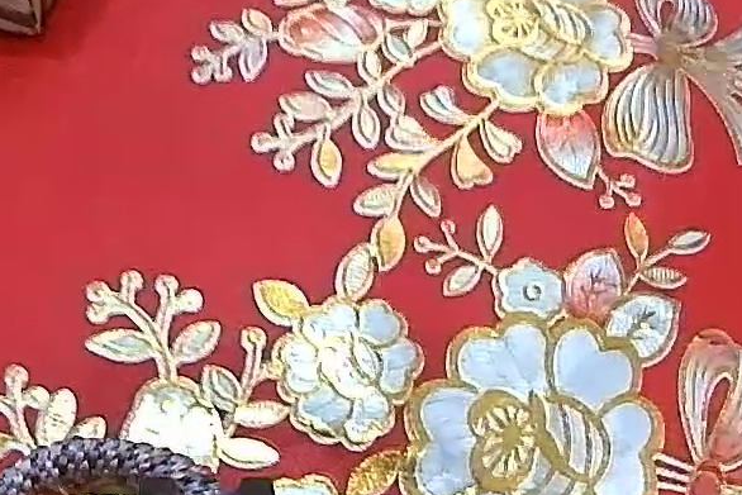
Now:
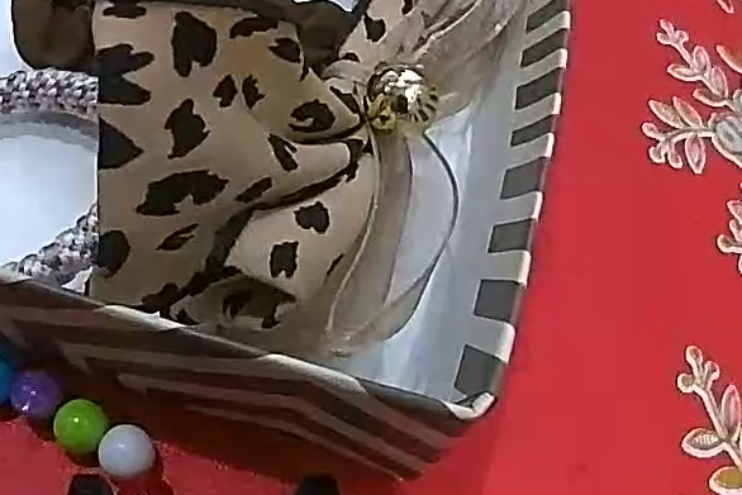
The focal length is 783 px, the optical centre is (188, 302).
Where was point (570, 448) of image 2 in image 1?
[154, 0]
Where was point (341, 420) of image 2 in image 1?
out of view
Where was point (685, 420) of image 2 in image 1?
out of view
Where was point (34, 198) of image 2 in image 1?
out of view
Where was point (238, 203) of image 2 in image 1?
out of view
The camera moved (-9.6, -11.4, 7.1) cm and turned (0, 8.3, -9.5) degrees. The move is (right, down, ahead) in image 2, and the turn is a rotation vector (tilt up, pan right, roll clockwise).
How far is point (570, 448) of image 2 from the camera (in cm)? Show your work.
Same point in image 1: (154, 0)
Lens distortion: too large to triangulate
Estimated depth ~ 13.2 cm
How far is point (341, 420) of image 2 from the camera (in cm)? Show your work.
Same point in image 1: out of view, so can't triangulate
Estimated depth ~ 11.0 cm
